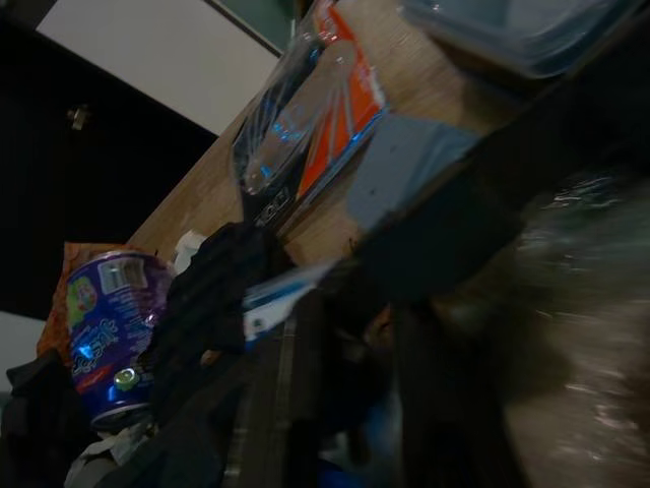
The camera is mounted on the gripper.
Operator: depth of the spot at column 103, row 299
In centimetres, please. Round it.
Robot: 26 centimetres.
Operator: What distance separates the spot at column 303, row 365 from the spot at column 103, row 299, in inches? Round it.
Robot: 9 inches.
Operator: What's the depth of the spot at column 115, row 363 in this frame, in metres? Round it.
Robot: 0.25 metres.
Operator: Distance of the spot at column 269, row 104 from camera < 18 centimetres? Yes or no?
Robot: No.
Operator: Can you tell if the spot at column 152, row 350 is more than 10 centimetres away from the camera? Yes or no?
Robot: Yes.
